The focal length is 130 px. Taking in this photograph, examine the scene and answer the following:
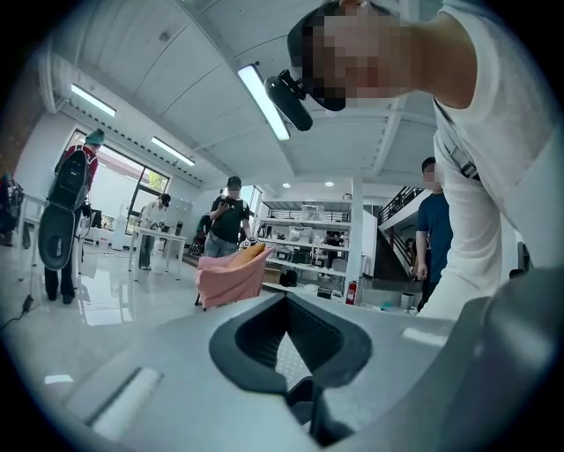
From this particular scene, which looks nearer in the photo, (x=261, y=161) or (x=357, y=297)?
(x=357, y=297)

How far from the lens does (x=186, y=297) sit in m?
1.41

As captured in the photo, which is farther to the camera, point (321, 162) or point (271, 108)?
point (321, 162)

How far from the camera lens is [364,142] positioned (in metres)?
1.95

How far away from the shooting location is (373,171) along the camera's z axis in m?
2.48

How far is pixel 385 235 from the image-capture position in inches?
240.44

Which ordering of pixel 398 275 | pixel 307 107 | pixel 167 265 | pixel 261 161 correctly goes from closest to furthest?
pixel 307 107 < pixel 167 265 < pixel 261 161 < pixel 398 275

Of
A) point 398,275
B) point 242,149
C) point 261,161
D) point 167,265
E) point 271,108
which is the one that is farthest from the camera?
point 398,275

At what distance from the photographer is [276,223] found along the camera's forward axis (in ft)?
9.63

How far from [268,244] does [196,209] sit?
3734 mm

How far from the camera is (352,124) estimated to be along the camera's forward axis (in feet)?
5.51

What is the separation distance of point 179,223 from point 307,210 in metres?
2.31

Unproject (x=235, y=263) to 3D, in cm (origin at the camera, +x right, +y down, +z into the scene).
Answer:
(-49.6, 38.6, 131.6)

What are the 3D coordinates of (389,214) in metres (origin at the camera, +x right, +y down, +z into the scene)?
(5.660, -0.668, 5.999)

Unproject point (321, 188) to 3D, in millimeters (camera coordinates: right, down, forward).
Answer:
(1804, -1813, 6055)

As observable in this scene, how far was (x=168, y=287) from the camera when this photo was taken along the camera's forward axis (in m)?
1.51

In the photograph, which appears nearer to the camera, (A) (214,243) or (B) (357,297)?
(A) (214,243)

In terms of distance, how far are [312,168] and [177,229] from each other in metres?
3.14

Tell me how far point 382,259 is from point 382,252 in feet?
1.32

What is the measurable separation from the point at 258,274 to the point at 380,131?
2.78 meters

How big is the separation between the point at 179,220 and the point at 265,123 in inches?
153.94

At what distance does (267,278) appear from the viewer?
241.1 centimetres

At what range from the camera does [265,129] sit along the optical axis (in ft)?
6.88
